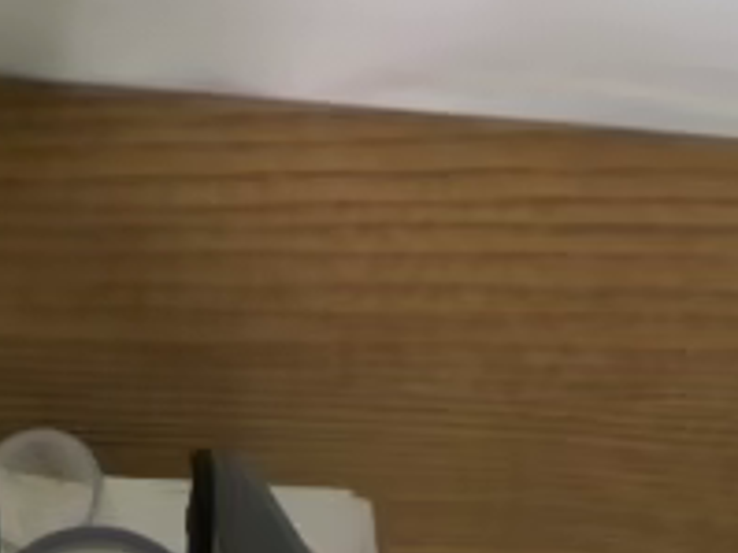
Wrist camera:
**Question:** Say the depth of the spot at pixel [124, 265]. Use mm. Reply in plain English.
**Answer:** The spot at pixel [124, 265] lies at roughly 315 millimetres from the camera.

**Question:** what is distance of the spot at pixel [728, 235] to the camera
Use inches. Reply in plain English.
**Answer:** The distance from the camera to the spot at pixel [728, 235] is 14.8 inches.

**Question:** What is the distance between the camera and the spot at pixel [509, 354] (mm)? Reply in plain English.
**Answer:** The spot at pixel [509, 354] lies at roughly 337 millimetres from the camera.

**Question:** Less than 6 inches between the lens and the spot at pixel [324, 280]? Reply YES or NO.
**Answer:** NO

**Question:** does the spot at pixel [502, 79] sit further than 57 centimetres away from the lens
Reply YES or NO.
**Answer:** NO

